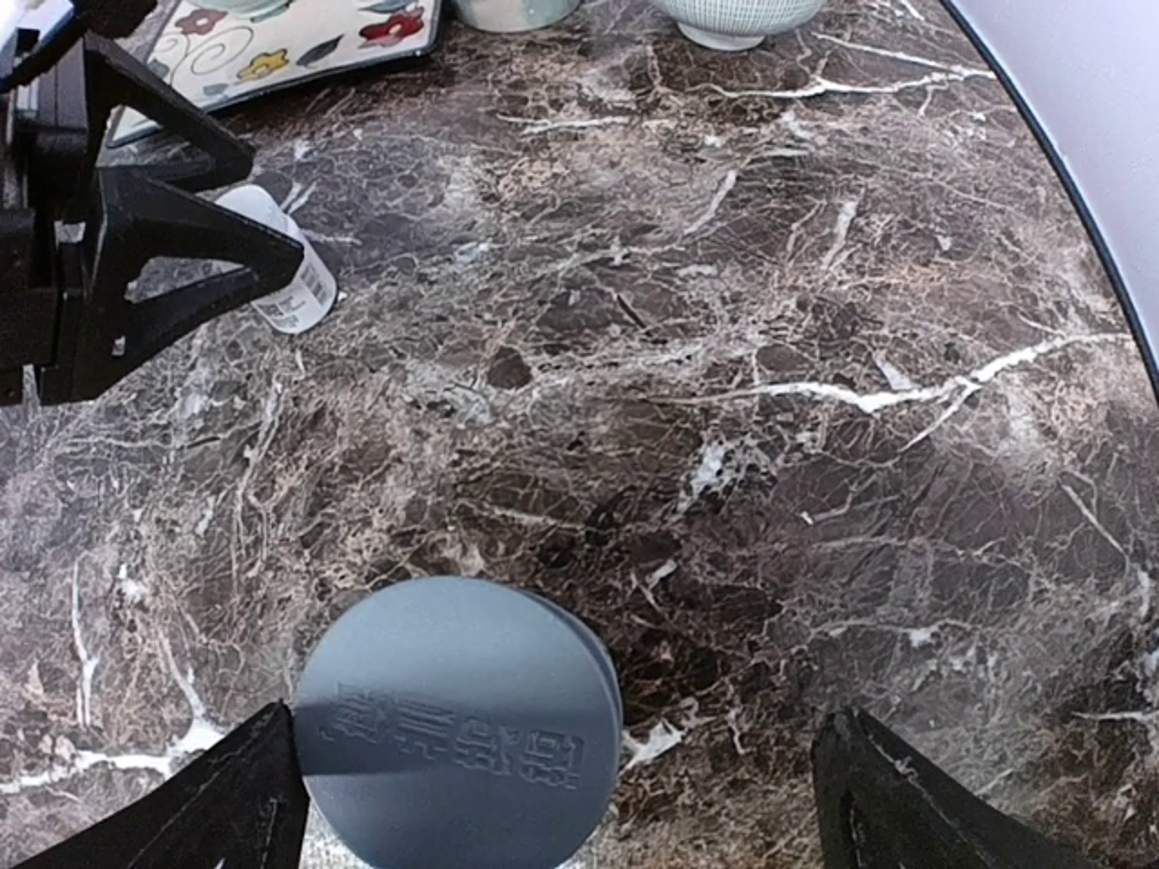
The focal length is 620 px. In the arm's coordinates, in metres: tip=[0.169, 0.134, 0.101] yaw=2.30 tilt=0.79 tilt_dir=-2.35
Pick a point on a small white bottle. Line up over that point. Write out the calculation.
Small white bottle: pixel (296, 308)
Spot straight below the gripper: (564, 751)
Offset right in the picture: about -0.107 m
Offset up in the picture: about 0.137 m
Picture right, in the arm's axes = (cos(yaw), sin(yaw)) = (cos(2.30), sin(2.30)) = (-0.666, 0.746)
Picture up, in the arm's axes = (-sin(yaw), cos(yaw)) = (-0.746, -0.666)
Move = offset right * picture right + offset up * picture up = -0.107 * (-0.666, 0.746) + 0.137 * (-0.746, -0.666) = (-0.031, -0.171) m
Target = tip + move = (0.169, 0.134) + (-0.031, -0.171) = (0.138, -0.037) m
Length of the move = sqrt((-0.031)^2 + (-0.171)^2) = 0.174 m
Lined up already (within 0.02 m)? 0.174 >= 0.02, so no
